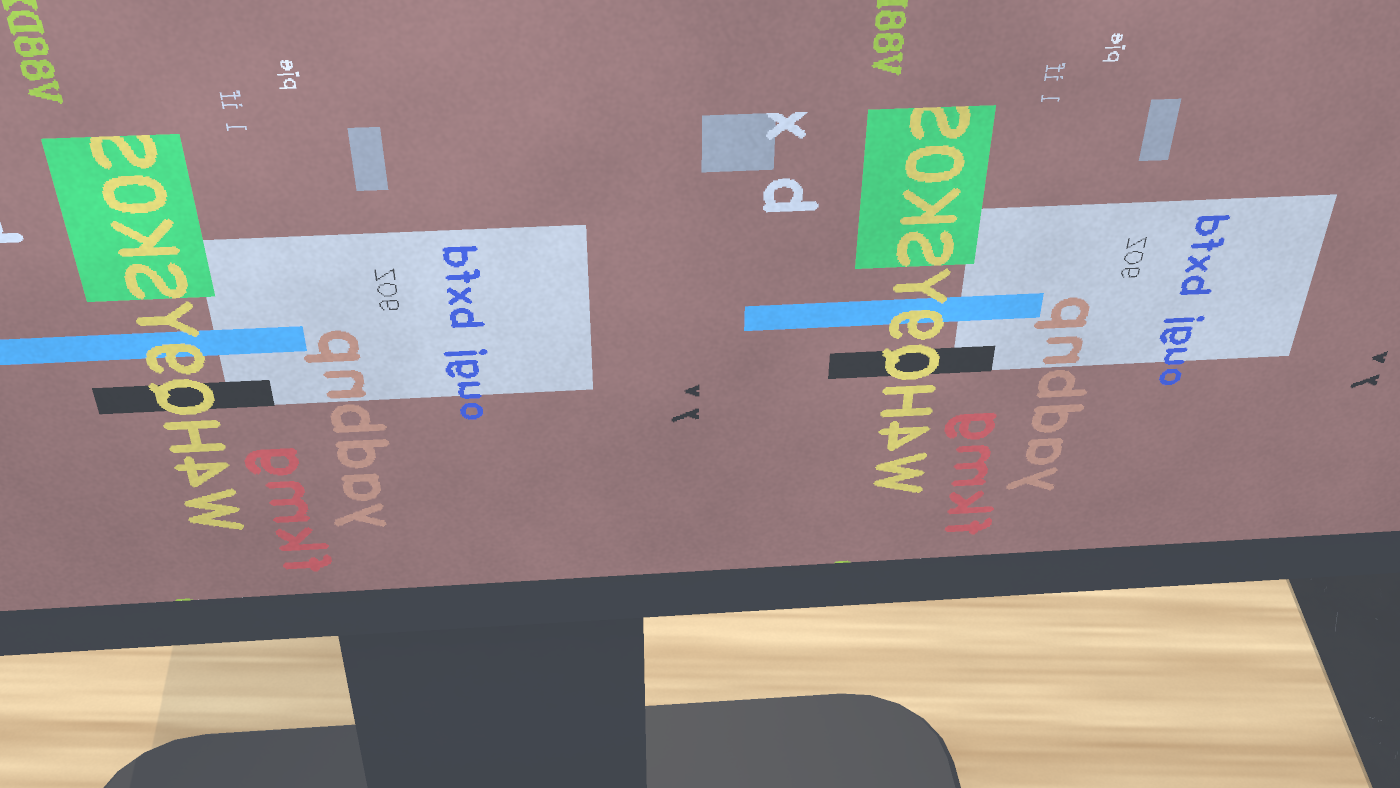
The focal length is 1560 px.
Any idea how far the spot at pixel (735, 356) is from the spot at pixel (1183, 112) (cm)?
Looks like 7.3 cm.
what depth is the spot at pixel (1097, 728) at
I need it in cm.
Around 42.5 cm.
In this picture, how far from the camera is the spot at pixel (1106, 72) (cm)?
About 21.3 cm from the camera.
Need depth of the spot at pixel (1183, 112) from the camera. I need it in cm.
It's 21.8 cm away.
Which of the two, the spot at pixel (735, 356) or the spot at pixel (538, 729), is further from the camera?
The spot at pixel (538, 729) sits farther back.
